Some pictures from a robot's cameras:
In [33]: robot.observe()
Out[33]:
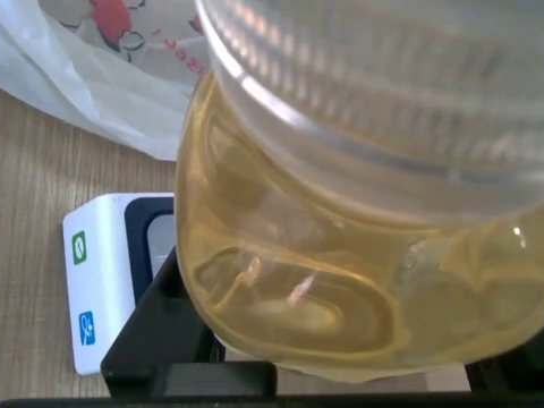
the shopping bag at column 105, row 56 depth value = 294 millimeters
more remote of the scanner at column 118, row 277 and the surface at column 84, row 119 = The surface at column 84, row 119
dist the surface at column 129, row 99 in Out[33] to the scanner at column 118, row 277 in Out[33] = 146 millimeters
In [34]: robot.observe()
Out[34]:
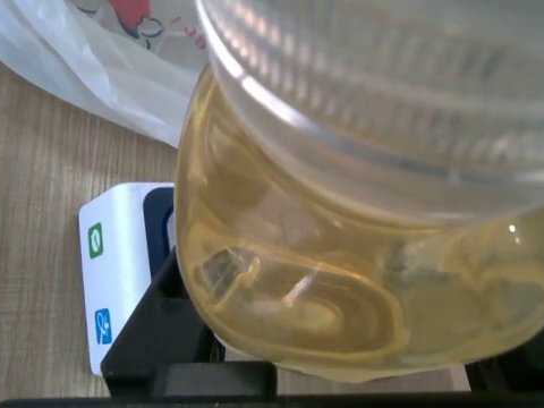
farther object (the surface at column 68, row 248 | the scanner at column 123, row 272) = The surface at column 68, row 248
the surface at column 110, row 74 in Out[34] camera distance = 218 millimeters
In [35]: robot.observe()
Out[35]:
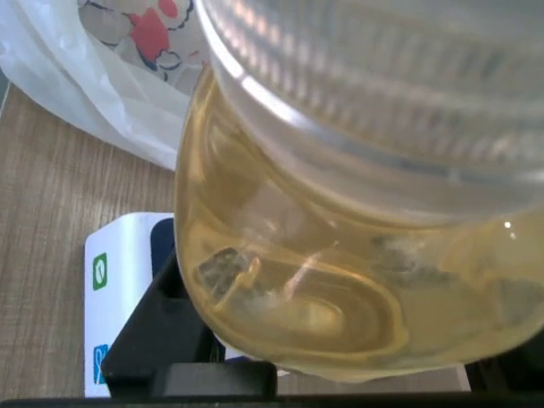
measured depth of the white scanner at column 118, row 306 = 183 millimeters
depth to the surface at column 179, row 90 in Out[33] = 338 millimeters
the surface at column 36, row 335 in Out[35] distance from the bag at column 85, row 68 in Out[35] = 140 millimeters
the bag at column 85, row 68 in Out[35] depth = 204 millimeters
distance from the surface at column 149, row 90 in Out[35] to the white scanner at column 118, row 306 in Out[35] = 167 millimeters
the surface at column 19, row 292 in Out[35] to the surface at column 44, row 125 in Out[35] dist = 99 millimeters
